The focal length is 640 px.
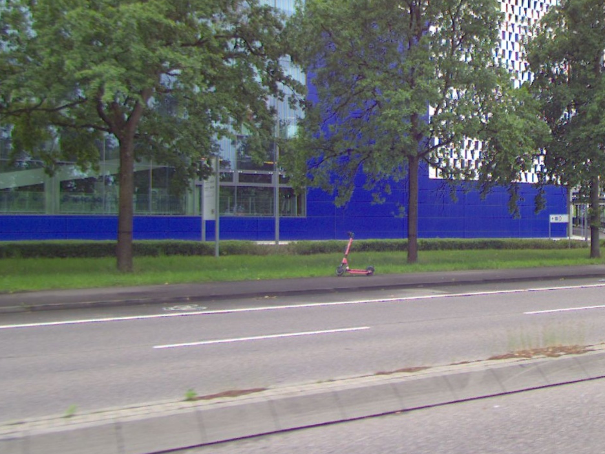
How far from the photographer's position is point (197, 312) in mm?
11132

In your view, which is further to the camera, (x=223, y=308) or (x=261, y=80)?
(x=261, y=80)

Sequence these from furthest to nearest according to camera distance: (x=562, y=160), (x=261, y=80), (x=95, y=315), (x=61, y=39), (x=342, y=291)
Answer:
(x=562, y=160), (x=261, y=80), (x=61, y=39), (x=342, y=291), (x=95, y=315)

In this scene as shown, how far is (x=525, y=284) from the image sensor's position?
14.9 meters

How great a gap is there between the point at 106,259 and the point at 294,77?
29.6 ft

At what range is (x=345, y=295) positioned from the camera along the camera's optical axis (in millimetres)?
13351

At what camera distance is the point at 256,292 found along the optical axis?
14654 mm

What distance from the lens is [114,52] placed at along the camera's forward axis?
15.7m

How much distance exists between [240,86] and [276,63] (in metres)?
2.67

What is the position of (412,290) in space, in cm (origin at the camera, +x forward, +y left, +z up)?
(1398, -244, -134)

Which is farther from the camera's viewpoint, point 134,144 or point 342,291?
point 134,144

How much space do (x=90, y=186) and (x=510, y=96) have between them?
4039 cm

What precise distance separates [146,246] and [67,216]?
47.3ft

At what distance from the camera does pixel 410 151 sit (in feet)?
77.6

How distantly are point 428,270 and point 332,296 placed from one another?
18.9 feet

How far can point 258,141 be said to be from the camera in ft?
67.3

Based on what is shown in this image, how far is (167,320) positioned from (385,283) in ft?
23.3

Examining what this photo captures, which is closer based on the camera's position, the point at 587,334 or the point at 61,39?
the point at 587,334

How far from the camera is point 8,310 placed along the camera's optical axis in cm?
1247

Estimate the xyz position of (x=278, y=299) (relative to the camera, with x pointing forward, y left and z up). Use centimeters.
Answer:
(1283, 42, -138)

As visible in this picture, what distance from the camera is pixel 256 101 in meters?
20.5

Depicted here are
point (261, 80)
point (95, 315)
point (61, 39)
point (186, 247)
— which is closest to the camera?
point (95, 315)

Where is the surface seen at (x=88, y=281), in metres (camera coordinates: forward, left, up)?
(15.90, 4.97, -1.20)
